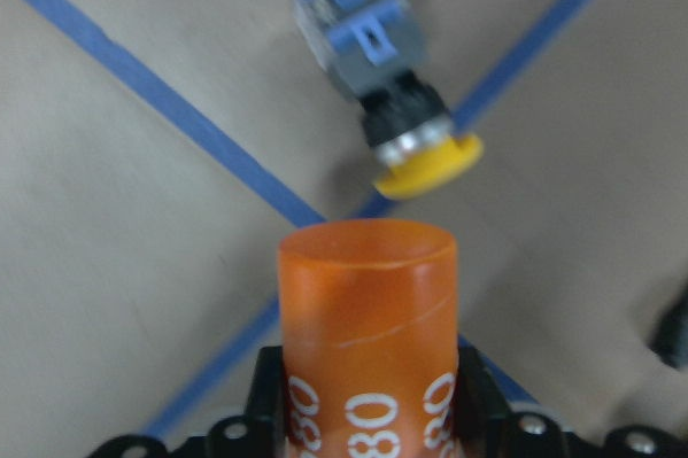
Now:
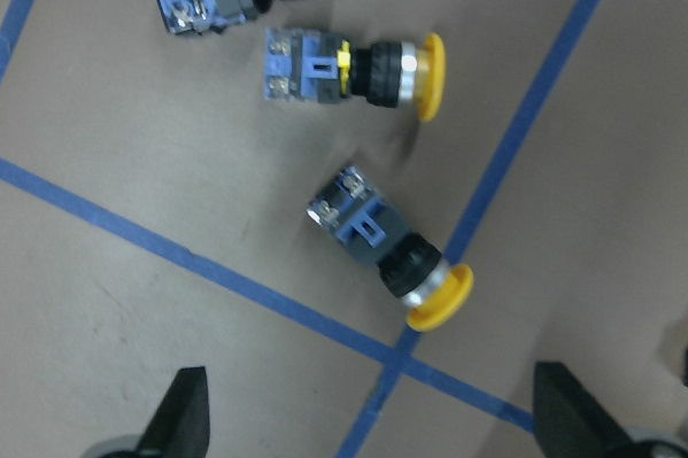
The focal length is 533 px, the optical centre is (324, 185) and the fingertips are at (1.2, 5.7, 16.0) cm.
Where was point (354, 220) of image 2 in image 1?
[357, 23]
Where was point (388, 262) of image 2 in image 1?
[377, 98]
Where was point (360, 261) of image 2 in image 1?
[343, 87]
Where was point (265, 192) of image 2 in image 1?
out of view
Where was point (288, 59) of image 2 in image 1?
out of view
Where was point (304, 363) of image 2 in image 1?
[219, 221]
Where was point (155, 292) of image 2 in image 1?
[38, 74]
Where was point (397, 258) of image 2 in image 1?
[392, 94]
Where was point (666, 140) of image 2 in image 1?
out of view
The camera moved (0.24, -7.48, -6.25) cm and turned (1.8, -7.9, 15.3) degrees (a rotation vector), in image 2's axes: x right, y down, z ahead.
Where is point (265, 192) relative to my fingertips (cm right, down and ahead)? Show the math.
Same point in image 1: out of view, so can't triangulate
Estimated depth ≈ 26.6 cm
Right of the camera = (x − centre x) × depth / focal length = (265 − 324) × 26.6 / 533 = -2.9 cm
Down from the camera = (y − centre y) × depth / focal length = (192 − 185) × 26.6 / 533 = 0.3 cm
From the fingertips = (right, down, depth) − fingertips = (-2.9, 0.3, 26.6) − (1.2, 5.7, 16.0) = (-4.1, -5.4, 10.6) cm
Would the fingertips close on that exact spot? no
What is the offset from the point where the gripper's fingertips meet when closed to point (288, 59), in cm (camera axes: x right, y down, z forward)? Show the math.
Same point in image 1: out of view, so can't triangulate
Estimated depth ≈ 22.7 cm
Right of the camera = (x − centre x) × depth / focal length = (288 − 324) × 22.7 / 533 = -1.5 cm
Down from the camera = (y − centre y) × depth / focal length = (59 − 185) × 22.7 / 533 = -5.4 cm
From the fingertips = (right, down, depth) − fingertips = (-1.5, -5.4, 22.7) − (1.2, 5.7, 16.0) = (-2.7, -11.1, 6.7) cm
Would the fingertips close on that exact spot? no
